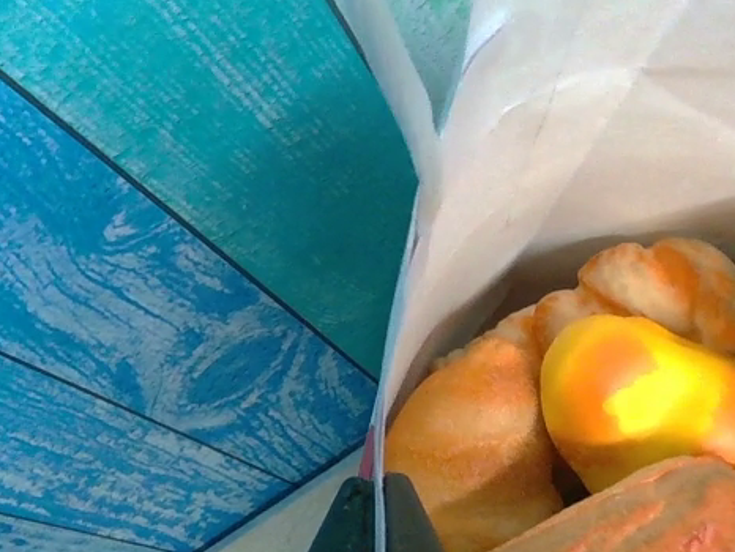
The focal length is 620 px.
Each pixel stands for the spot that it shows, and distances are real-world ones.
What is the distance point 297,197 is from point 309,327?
82mm

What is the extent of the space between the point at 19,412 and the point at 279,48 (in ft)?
0.664

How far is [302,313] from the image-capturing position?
1.012 feet

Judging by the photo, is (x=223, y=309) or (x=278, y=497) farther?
(x=278, y=497)

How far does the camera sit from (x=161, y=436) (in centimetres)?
33.0

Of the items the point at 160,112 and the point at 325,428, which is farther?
the point at 325,428

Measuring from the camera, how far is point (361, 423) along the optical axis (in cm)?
39.7

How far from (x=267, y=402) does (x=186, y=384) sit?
0.052 meters

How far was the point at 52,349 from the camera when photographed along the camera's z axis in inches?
10.36

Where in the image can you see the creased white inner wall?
(622, 104)

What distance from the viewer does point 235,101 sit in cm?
22.1

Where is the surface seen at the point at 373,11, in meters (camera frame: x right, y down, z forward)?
(0.002, -0.092, 0.218)

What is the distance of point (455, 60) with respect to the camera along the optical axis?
0.244 meters

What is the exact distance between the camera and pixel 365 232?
28.9cm

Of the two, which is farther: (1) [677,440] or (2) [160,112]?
(2) [160,112]

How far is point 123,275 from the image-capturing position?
252 millimetres

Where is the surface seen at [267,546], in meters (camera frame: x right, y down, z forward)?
(-0.063, 0.171, 0.384)
